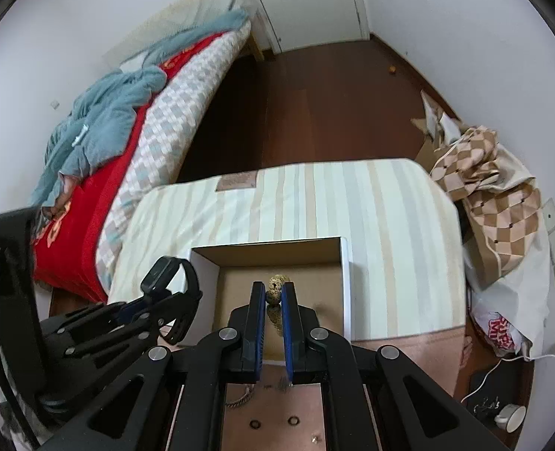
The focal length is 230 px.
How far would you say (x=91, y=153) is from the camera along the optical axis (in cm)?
53.6

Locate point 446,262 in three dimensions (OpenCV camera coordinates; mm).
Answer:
(212, 45, 227)

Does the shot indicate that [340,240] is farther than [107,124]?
No

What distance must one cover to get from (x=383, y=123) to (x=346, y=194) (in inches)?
35.45

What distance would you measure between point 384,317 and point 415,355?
63 millimetres

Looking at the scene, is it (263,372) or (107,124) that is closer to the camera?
(263,372)

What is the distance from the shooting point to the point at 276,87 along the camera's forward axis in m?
1.381

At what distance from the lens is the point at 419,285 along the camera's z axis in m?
0.230

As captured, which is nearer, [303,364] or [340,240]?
[303,364]

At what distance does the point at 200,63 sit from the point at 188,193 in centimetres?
82.8

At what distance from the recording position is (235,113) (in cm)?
135.0

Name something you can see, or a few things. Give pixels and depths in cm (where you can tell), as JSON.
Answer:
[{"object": "box", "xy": [345, 275]}, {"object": "tan bead bracelet", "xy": [276, 289]}, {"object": "watch", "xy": [164, 271], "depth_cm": 16.8}]

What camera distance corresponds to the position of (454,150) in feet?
1.606

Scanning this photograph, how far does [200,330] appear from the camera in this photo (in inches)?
10.02

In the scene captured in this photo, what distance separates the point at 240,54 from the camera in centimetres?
176.2

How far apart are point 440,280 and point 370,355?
0.232 metres

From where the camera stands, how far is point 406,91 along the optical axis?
1.030 metres

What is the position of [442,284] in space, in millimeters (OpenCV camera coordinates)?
(201, 70, 219)
